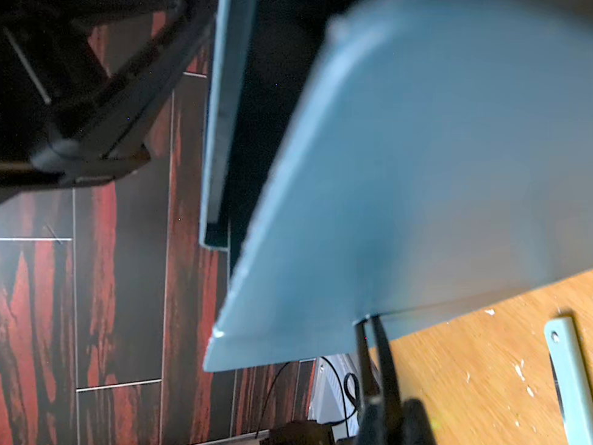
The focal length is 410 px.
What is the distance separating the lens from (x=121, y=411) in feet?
2.502

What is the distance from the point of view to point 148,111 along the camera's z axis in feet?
0.593

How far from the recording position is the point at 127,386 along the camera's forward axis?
2.456 ft

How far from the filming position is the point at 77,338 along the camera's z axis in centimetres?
70.4

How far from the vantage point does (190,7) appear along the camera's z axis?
16.6 cm

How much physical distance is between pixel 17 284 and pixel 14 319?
50mm

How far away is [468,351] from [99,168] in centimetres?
30.8

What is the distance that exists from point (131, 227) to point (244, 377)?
0.322 metres

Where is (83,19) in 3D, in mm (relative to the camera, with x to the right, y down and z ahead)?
(-83, -77, 181)

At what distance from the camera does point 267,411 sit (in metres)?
0.828

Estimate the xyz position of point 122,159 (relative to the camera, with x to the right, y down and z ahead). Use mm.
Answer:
(-73, -27, 197)

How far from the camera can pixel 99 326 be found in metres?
0.705

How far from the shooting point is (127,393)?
75.3 cm

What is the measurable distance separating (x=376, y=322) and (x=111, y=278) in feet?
2.107

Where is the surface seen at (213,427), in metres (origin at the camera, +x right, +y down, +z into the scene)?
(-0.138, 0.342, 0.813)

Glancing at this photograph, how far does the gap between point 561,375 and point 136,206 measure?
58.2 centimetres

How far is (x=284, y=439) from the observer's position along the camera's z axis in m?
0.426
